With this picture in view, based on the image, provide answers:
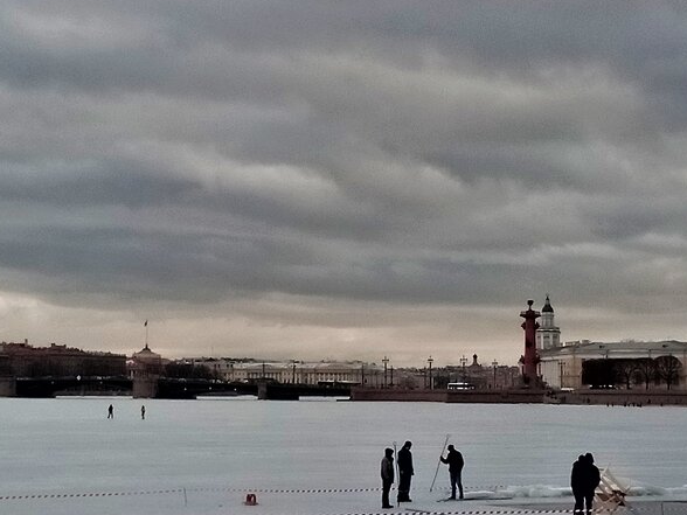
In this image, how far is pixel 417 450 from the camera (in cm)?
4734

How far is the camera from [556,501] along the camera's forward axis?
28.0 meters

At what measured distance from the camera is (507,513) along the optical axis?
84.5 feet

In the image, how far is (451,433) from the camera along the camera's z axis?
6408 cm

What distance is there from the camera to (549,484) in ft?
107

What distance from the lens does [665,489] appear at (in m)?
30.6

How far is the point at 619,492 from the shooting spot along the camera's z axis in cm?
2655

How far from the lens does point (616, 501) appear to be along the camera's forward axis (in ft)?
85.8

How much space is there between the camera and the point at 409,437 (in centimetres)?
5970
